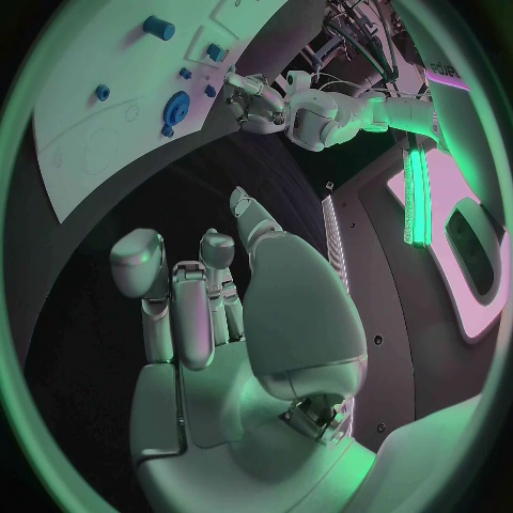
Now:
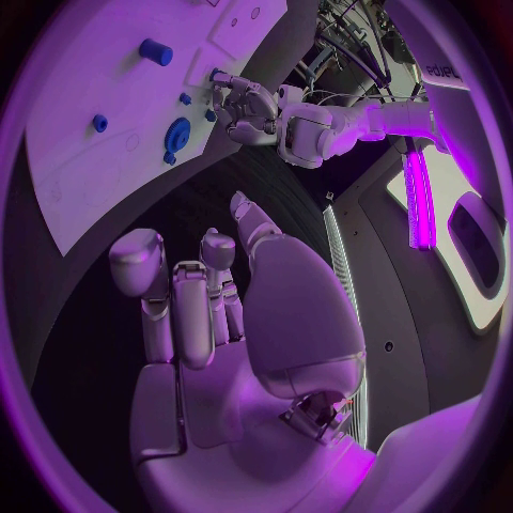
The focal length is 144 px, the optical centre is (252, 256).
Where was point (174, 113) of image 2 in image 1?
[174, 87]
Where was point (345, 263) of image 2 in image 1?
[341, 254]
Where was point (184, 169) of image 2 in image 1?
[182, 143]
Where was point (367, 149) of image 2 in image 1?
[369, 141]
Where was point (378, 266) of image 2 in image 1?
[373, 261]
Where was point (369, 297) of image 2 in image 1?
[362, 290]
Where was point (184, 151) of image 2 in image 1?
[182, 124]
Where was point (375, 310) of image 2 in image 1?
[367, 303]
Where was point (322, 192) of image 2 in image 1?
[322, 180]
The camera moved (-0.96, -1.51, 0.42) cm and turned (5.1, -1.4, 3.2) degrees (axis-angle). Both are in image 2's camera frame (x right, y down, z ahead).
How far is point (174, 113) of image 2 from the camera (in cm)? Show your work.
Same point in image 1: (174, 87)
Lens distortion: too large to triangulate
Depth by eye ≈ 17.7 cm
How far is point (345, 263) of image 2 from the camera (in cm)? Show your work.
Same point in image 1: (341, 254)
Lens distortion: too large to triangulate
Depth by eye ≈ 178.2 cm
